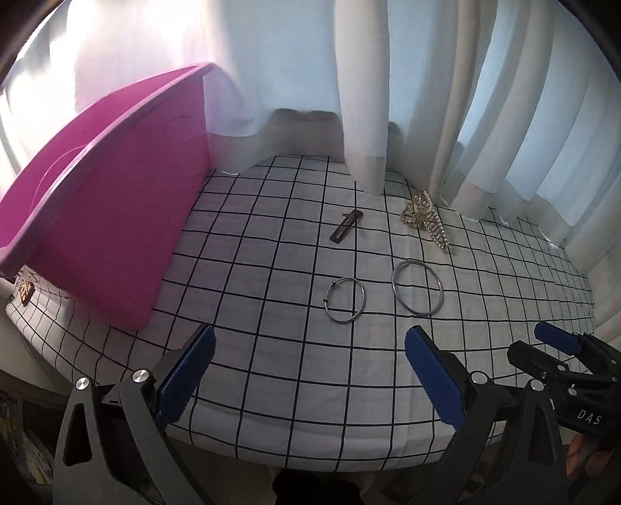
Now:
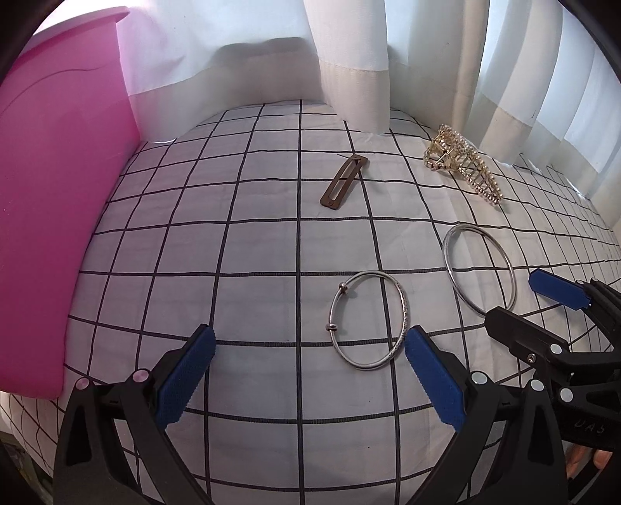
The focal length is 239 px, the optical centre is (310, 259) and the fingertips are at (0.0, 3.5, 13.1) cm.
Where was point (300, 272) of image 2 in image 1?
[314, 273]
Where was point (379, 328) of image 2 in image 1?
[349, 305]
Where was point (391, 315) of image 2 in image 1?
[356, 300]
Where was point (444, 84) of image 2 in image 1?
[426, 162]
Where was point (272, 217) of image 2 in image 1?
[302, 242]
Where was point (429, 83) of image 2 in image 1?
[417, 159]
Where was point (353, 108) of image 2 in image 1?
[361, 176]
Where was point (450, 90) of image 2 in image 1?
[429, 167]
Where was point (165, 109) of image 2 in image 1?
[235, 151]
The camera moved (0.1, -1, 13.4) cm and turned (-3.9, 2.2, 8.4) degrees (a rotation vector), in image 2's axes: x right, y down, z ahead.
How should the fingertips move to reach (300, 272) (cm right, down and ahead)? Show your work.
Same point in image 1: (314, 273)
Lens distortion: small
With the camera's turn undone = (314, 273) rotated by (3.9, -2.2, -8.4) degrees = (306, 257)
Parallax in y = 257 - 272 = -15 px
Pixels from centre = 257 - 259 = -2 px
Depth = (focal length * move down - pixels from centre * move ahead) / parallax = (239 * (-1) - (-2) * 13.4) / (-15) = (-239 - (-26.8)) / (-15) = -212.2 / (-15) = 14.1 cm
Right of the camera = (x - centre x) * depth / focal length = (300 - 310) * 14.1 / 239 = -0.6 cm
Down from the camera = (y - centre y) * depth / focal length = (272 - 259) * 14.1 / 239 = 0.8 cm
From the fingertips = (right, down, depth) - fingertips = (-0.6, 0.8, 14.1) - (0.0, 3.5, 13.1) = (-0.6, -2.7, 1.0) cm
Would closing now pinch that exact spot? no
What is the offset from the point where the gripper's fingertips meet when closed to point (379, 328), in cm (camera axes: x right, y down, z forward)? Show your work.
Same point in image 1: (349, 305)
Lens distortion: small
With the camera's turn undone = (349, 305) rotated by (3.9, -2.2, -8.4) degrees = (344, 283)
Parallax in y = 283 - 328 = -45 px
Pixels from centre = 283 - 259 = 24 px
Depth = (focal length * move down - pixels from centre * move ahead) / parallax = (239 * (-1) - 24 * 13.4) / (-45) = (-239 - 321.6) / (-45) = -560.6 / (-45) = 12.5 cm
Right of the camera ~ 3.8 cm
Down from the camera ~ 3.8 cm
From the fingertips = (right, down, depth) - fingertips = (3.8, 3.8, 12.5) - (0.0, 3.5, 13.1) = (3.8, 0.3, -0.6) cm
Would closing now pinch that exact spot? maybe
